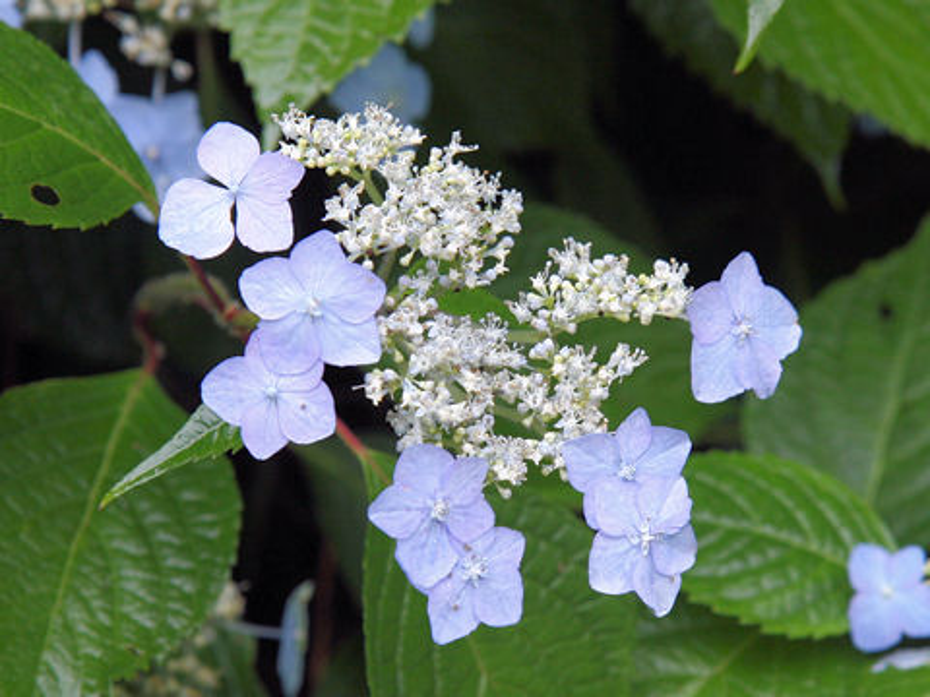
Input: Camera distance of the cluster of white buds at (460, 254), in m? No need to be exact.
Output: Looks like 0.31 metres.
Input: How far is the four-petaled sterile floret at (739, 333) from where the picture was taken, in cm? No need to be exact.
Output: The four-petaled sterile floret at (739, 333) sits about 31 centimetres away.
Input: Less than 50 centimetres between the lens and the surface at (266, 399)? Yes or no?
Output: Yes.
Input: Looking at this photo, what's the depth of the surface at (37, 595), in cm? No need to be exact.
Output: It's 35 centimetres away.
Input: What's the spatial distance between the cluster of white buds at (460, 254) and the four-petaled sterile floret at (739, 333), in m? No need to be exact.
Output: About 0.05 metres, straight-line.
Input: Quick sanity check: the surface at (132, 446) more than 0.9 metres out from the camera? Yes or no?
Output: No.
